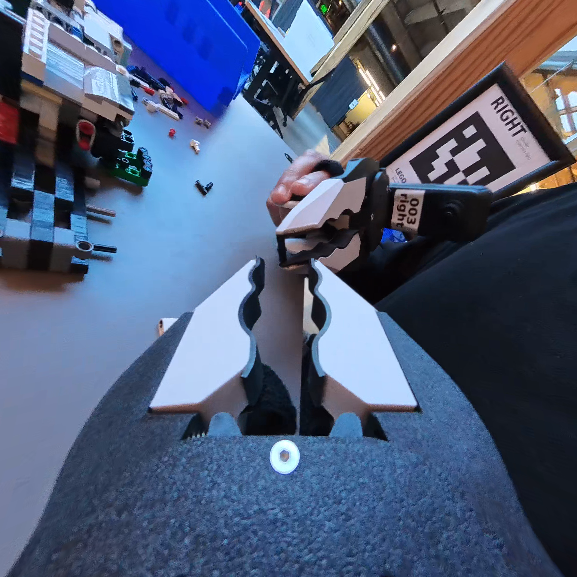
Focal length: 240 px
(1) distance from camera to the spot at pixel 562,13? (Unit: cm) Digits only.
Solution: 53.0
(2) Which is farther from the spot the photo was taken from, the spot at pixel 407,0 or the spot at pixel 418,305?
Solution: spot at pixel 407,0
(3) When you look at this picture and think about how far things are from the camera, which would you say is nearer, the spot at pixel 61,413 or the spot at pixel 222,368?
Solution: spot at pixel 222,368
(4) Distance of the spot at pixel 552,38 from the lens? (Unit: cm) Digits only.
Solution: 55.7
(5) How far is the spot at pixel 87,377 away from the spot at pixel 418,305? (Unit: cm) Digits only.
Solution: 31.0
